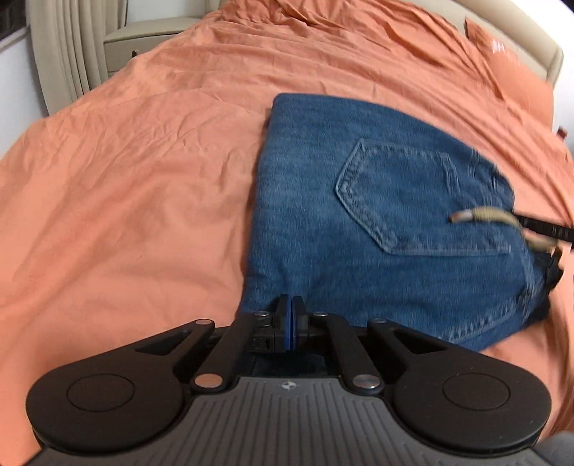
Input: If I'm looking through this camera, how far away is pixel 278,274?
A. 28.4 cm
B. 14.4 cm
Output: B. 14.4 cm
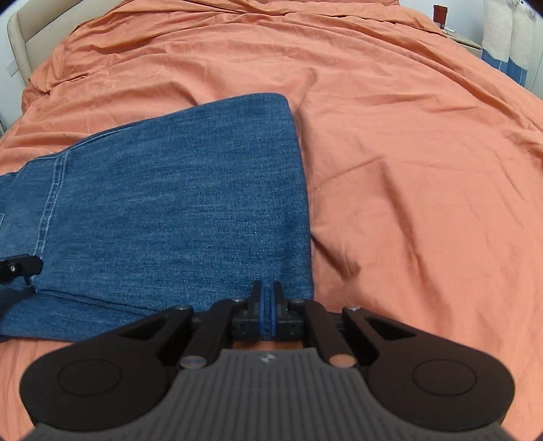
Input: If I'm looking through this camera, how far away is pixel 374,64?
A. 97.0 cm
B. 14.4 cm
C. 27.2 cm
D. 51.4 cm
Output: C. 27.2 cm
